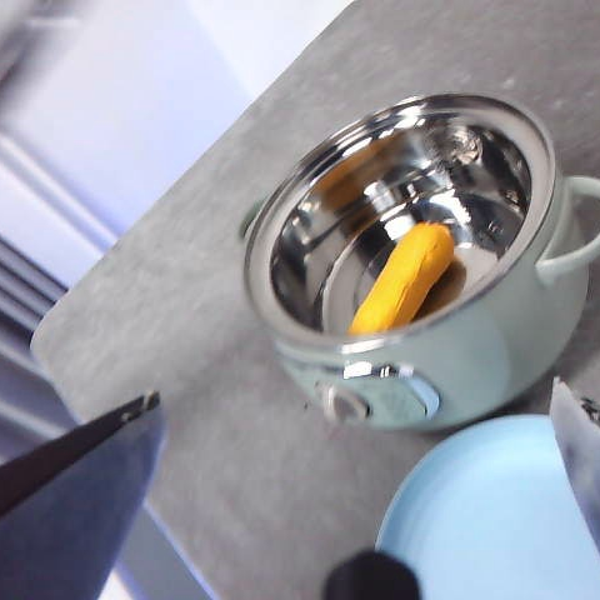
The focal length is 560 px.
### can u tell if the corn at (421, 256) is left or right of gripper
right

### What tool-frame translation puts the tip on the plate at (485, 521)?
3.2 inches right / 7.8 inches down / 7.0 inches forward

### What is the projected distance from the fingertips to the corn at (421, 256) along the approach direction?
11.7 inches

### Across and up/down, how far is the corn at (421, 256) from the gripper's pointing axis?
1.8 inches right / 2.1 inches down

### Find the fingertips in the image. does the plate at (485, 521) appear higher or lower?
lower

